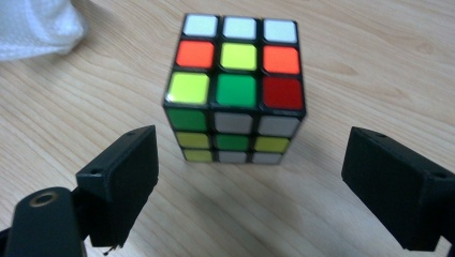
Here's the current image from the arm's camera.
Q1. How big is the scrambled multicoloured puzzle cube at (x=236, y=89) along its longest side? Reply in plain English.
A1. The real-world length of the scrambled multicoloured puzzle cube at (x=236, y=89) comes to approximately 7.5 cm.

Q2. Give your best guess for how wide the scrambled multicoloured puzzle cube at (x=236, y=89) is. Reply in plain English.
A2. A grasp on the scrambled multicoloured puzzle cube at (x=236, y=89) requires a jaw opening of about 5.3 cm.

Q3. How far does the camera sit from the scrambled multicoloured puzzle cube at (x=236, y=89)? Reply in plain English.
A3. Relative to the camera, the scrambled multicoloured puzzle cube at (x=236, y=89) sits at a depth of 9.2 cm.

